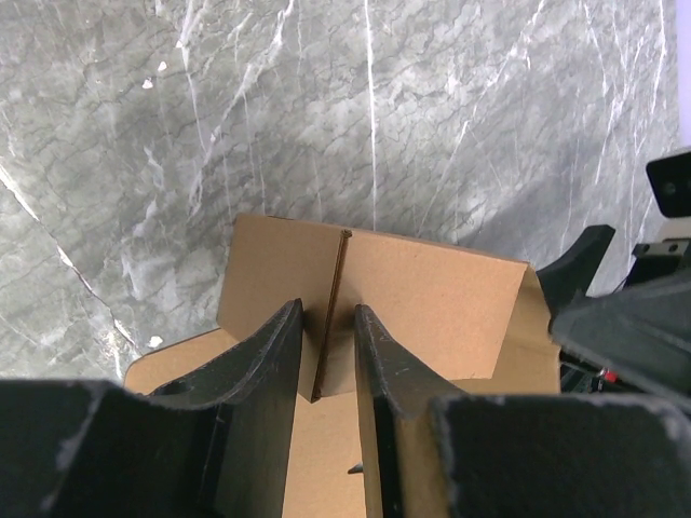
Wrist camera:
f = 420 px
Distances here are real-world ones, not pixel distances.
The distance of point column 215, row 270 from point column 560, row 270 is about 22.1 cm.
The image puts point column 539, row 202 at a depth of 36.6 cm.
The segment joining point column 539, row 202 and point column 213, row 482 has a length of 36.8 cm.
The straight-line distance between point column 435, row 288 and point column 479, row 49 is 21.4 cm.
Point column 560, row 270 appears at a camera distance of 28.2 cm.
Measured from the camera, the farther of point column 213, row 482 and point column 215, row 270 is point column 215, row 270.
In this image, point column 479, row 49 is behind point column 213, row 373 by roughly 21.2 cm.
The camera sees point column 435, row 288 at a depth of 16.9 cm.
